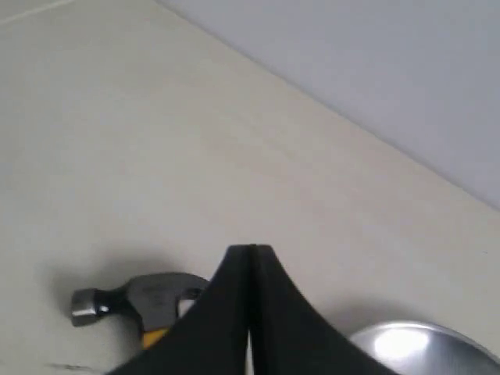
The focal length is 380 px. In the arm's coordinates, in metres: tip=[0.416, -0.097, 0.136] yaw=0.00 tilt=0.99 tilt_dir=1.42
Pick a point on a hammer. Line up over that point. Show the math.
Hammer: pixel (150, 298)
Where the gripper would land: (194, 364)
Gap right in the image ~ -0.033 m
Gap up in the image ~ 0.034 m
Image right, in the arm's axes = (cos(yaw), sin(yaw)) = (cos(0.00), sin(0.00)) = (1.000, 0.000)
Image up, in the arm's axes = (-sin(yaw), cos(yaw)) = (0.000, 1.000)
Move = gap right * image right + gap up * image up = -0.033 * (1.000, 0.000) + 0.034 * (0.000, 1.000) = (-0.033, 0.034) m
New position = tip + move = (0.416, -0.097) + (-0.033, 0.034) = (0.383, -0.063) m
Length of the move = sqrt((-0.033)**2 + 0.034**2) = 0.047 m
Lined up before moving (within 0.02 m)? 0.047 >= 0.02, so no
